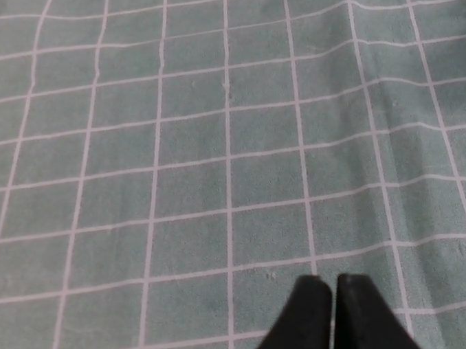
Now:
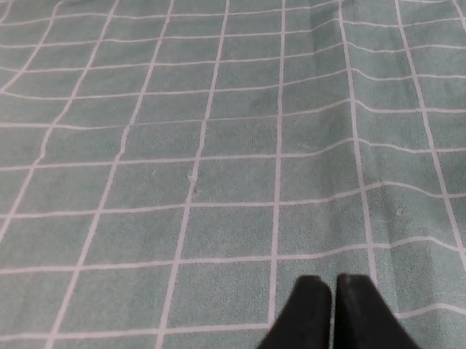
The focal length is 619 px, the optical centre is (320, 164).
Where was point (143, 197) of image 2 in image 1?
[190, 105]
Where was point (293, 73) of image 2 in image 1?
out of view
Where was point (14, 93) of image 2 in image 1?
[55, 15]
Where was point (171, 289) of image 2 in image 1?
[229, 179]
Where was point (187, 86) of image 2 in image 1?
out of view
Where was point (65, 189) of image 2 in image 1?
[126, 104]
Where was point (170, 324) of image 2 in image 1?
[233, 205]
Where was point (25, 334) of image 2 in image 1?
[131, 221]
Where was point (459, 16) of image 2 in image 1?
out of view
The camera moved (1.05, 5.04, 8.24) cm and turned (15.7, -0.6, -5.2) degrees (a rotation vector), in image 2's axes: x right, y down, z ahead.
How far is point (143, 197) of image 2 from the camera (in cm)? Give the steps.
Match in image 1: (190, 105)
Lens distortion: small
With the camera's turn undone = (190, 105) rotated by (-15.7, 0.6, 5.2) degrees = (194, 264)
Disparity in y = 264 - 197 = 67 px
Pixels from centre = 264 - 164 = 100 px
Depth = (focal length × move down - pixels from centre × move ahead) / disparity = (619 × 5.04 - 100 × 8.24) / 67 = (3119.76 - 824) / 67 = 2295.76 / 67 = 34.3 cm
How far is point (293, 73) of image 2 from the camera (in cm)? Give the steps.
Match in image 1: out of view, so can't triangulate
Estimated depth ≈ 43.2 cm
